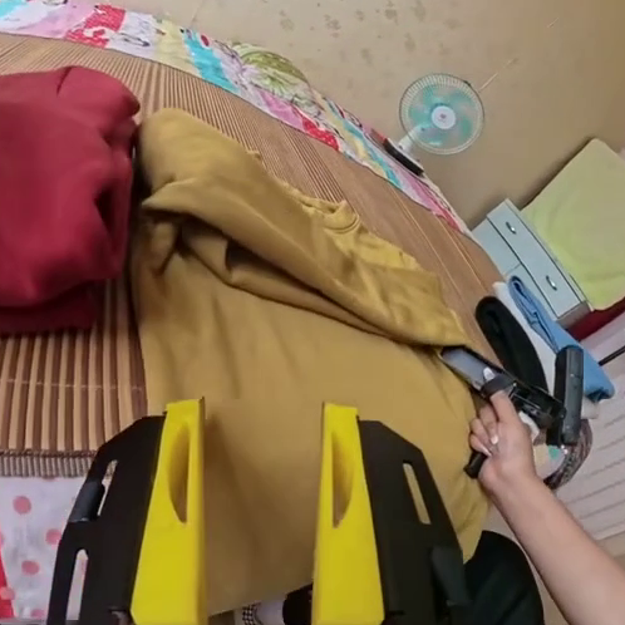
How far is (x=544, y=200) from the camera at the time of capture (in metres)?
2.17

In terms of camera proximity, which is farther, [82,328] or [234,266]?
[234,266]

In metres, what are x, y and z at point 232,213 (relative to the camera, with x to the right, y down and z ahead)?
(-0.052, -0.068, 0.238)

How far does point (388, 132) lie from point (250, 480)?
1.93m

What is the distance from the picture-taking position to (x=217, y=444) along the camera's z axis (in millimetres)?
182

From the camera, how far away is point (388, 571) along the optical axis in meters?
0.06

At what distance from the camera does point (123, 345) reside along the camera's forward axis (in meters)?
0.20

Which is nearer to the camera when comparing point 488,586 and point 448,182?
point 488,586

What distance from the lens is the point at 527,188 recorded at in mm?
2249

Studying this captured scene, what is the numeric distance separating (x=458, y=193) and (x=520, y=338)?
1758 millimetres

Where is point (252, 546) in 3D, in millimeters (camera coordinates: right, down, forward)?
(-30, 125, 161)

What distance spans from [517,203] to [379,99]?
1353mm

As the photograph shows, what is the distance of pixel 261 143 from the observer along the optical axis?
2.047ft

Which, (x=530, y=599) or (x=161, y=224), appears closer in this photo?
(x=161, y=224)

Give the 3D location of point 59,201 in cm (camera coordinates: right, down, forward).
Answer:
(-10.8, -5.7, 13.3)

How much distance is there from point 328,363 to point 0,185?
248mm

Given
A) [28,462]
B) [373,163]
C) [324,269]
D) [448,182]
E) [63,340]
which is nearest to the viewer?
[28,462]

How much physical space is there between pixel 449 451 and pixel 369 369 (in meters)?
0.12

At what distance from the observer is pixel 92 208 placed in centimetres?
13.5

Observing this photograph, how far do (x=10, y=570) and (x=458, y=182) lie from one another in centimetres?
246.6

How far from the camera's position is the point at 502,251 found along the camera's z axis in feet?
7.34

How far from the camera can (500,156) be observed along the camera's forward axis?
6.601 feet

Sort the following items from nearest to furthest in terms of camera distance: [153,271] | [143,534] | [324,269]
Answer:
[143,534] → [153,271] → [324,269]
